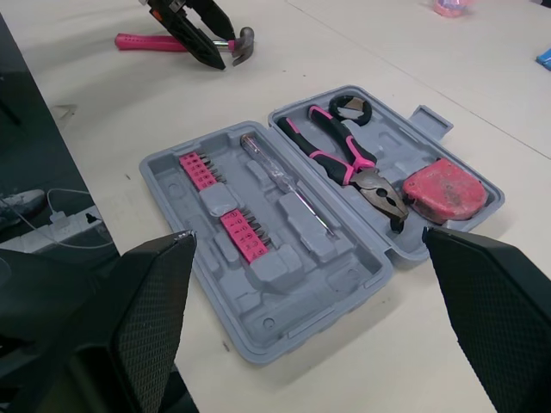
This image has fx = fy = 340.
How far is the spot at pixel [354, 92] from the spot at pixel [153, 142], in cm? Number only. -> 22.2
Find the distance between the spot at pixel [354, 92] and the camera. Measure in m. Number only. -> 0.377
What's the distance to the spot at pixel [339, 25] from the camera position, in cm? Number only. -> 54.3
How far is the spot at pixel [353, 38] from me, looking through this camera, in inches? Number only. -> 20.3
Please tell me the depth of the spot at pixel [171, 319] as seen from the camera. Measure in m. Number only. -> 0.081
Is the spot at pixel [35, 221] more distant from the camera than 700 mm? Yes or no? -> Yes.
